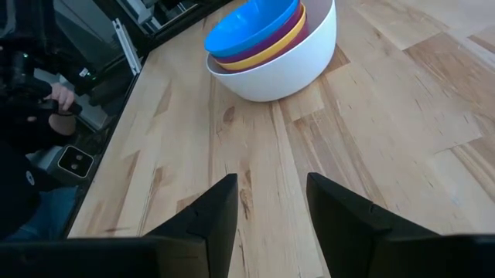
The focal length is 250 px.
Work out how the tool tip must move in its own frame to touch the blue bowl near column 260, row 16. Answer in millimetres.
Right 3 millimetres / up 91 millimetres / forward 256 millimetres.
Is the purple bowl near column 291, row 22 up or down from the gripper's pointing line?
Up.
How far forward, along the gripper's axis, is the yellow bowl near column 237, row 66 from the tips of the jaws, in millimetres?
173 millimetres.
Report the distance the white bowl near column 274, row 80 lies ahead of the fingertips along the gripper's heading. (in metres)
0.153 metres.
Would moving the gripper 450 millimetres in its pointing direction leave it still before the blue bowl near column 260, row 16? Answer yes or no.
No.
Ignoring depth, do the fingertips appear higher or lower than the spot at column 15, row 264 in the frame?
Higher.
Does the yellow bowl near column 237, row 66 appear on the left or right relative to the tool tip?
Left.
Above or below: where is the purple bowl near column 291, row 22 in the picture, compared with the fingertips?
Above.
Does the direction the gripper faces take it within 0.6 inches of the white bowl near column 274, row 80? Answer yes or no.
No.
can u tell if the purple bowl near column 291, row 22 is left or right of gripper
Right.
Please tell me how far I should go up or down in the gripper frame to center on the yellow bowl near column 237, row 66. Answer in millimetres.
Up 36 millimetres.
